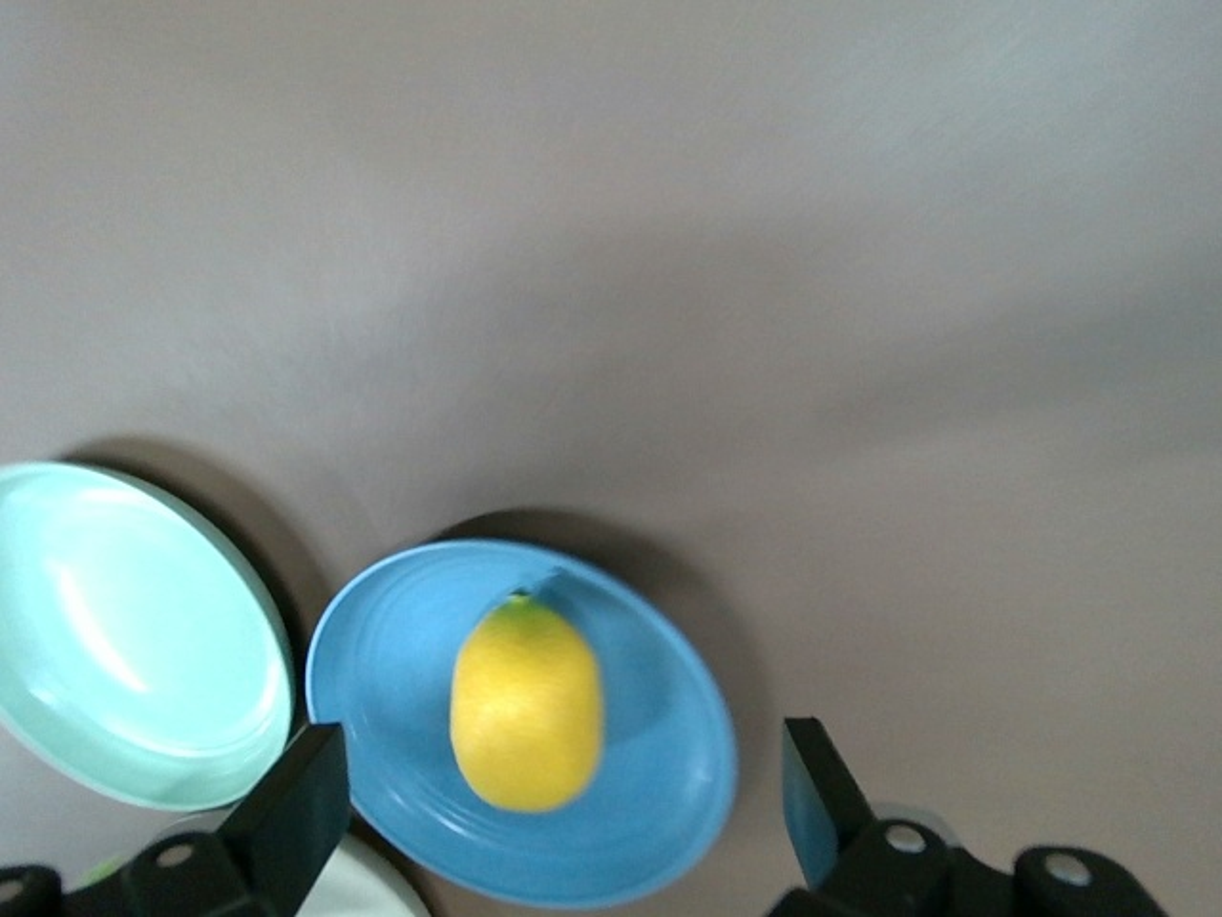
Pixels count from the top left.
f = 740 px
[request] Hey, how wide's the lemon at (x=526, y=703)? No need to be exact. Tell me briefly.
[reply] Maybe 6 cm.
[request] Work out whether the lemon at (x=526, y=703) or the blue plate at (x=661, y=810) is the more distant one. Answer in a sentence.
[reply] The blue plate sits farther back.
